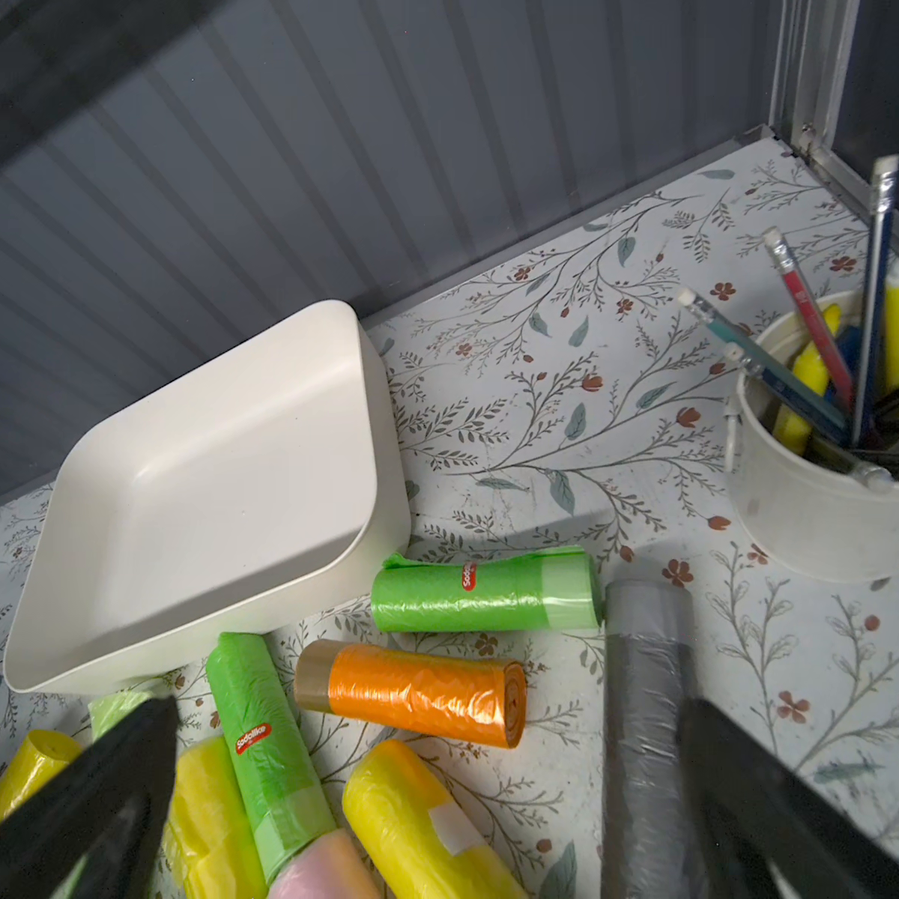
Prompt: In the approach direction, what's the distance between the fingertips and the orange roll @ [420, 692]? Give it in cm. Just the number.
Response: 14.2

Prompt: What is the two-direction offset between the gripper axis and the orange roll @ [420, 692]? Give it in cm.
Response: 0.8 left, 16.9 down

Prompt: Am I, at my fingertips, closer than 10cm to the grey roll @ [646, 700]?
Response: No

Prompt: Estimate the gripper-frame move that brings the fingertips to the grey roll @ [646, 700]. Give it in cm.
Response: 10.7 right, 13.5 down, 11.1 forward

